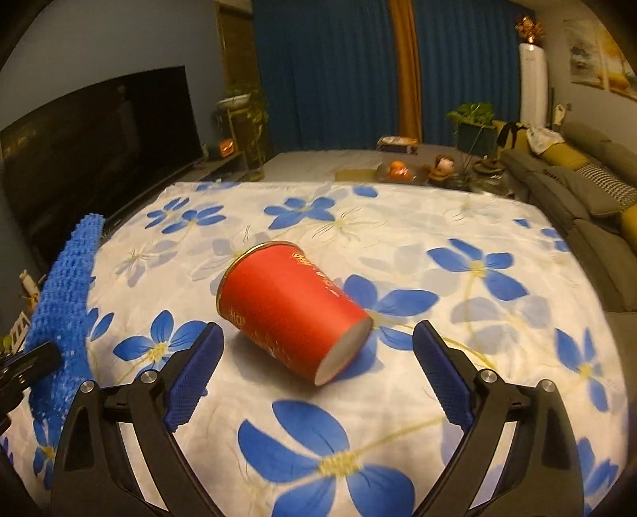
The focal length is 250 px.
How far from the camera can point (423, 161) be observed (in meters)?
1.192

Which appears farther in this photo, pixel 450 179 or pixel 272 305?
pixel 450 179

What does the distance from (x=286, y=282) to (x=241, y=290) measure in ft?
0.089

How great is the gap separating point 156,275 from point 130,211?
137.8 cm

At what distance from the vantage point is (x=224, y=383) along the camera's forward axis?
14.8 centimetres

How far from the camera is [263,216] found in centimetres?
33.0

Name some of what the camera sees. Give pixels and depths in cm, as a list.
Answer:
- flowered cloth (398,404): 12.6 cm
- tipped red paper cup (291,310): 12.5 cm

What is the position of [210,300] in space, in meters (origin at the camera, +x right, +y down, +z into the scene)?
(-0.099, 0.037, 0.214)

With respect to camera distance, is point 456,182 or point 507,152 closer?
point 456,182

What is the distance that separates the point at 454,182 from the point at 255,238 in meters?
0.821

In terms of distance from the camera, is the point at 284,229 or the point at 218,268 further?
the point at 284,229

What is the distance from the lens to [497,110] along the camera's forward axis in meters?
1.920

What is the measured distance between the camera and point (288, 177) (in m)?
2.264

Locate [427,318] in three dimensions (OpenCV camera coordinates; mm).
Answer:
(86, 45, 173)

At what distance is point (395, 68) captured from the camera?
206.7 cm

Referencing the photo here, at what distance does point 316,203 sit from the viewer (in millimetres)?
342

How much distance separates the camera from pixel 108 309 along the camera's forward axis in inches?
8.38

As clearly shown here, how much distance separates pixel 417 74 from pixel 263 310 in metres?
3.091
